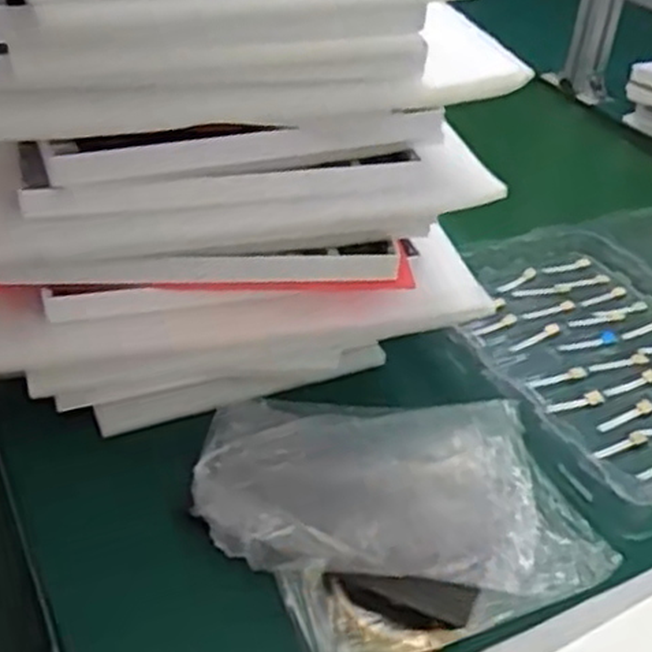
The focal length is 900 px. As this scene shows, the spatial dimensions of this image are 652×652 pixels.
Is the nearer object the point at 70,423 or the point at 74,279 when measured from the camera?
the point at 74,279

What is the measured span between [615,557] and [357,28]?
1.186ft

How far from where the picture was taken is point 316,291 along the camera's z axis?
0.59 meters

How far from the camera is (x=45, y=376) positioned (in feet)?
1.84

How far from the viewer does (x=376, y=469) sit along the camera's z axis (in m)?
0.58

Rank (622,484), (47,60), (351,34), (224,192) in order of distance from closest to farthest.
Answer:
(47,60) → (351,34) → (224,192) → (622,484)

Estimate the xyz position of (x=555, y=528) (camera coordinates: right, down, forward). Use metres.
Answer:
(0.148, 0.130, 0.593)

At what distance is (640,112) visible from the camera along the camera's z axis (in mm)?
1111

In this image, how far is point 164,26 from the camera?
45.0 cm

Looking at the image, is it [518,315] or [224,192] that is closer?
[224,192]

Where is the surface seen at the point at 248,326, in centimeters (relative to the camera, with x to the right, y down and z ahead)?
(-5.1, -0.1, 58.9)

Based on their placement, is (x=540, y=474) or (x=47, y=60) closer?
(x=47, y=60)

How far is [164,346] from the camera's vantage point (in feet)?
1.88

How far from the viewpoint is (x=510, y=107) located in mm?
1212

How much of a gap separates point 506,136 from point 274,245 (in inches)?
28.94

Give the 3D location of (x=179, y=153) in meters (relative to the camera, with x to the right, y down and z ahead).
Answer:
(-0.086, -0.101, 0.522)

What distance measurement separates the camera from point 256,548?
0.54m

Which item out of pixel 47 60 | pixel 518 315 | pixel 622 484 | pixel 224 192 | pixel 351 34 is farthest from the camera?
pixel 518 315

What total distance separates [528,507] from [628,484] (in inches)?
3.23

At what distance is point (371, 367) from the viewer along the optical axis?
71.2cm

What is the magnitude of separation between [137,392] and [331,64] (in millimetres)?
286

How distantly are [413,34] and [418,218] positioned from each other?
11.8cm

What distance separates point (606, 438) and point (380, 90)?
0.32m
